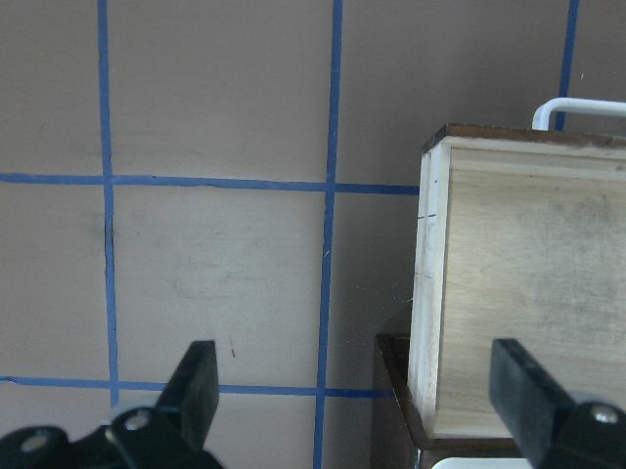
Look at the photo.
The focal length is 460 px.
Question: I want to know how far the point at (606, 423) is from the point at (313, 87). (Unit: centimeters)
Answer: 43.5 centimeters

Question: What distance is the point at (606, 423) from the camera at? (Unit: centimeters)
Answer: 9.3 centimeters

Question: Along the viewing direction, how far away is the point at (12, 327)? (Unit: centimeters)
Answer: 51.8 centimeters

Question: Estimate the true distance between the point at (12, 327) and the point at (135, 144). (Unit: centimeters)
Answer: 25.7 centimeters

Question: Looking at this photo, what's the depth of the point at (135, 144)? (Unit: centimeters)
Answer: 48.7 centimeters

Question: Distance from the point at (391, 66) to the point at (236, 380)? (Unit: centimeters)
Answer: 38.8 centimeters

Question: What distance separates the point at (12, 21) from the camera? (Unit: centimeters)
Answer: 46.7 centimeters

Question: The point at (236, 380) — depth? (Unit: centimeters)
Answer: 52.8 centimeters

